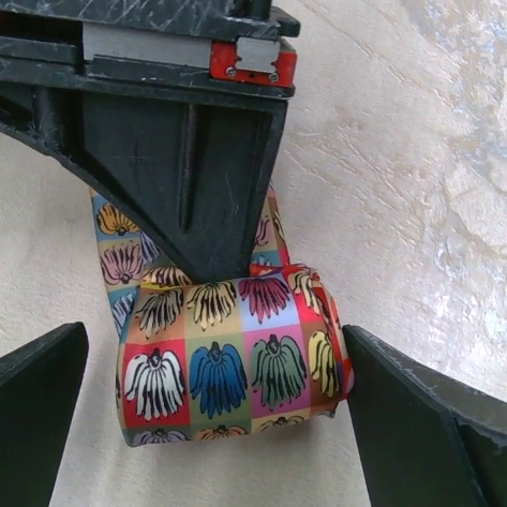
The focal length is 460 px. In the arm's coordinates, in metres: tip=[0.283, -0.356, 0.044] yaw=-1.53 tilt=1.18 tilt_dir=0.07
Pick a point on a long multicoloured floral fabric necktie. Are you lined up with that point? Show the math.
Long multicoloured floral fabric necktie: pixel (236, 364)
Going straight down, the gripper lands at: (211, 335)
Offset right in the picture ~ 0.009 m
Offset up in the picture ~ -0.011 m
Picture right, in the arm's axes = (cos(yaw), sin(yaw)) = (cos(-1.53), sin(-1.53)) = (0.041, -0.999)
Picture up, in the arm's axes = (-sin(yaw), cos(yaw)) = (0.999, 0.041)
Move = offset right * picture right + offset up * picture up = 0.009 * (0.041, -0.999) + (-0.011) * (0.999, 0.041) = (-0.011, -0.009) m
Goal = tip + move = (0.283, -0.356) + (-0.011, -0.009) = (0.272, -0.365) m
Length of the move = sqrt((-0.011)**2 + (-0.009)**2) = 0.014 m
Lined up (within 0.02 m)? 0.014 < 0.02, so yes
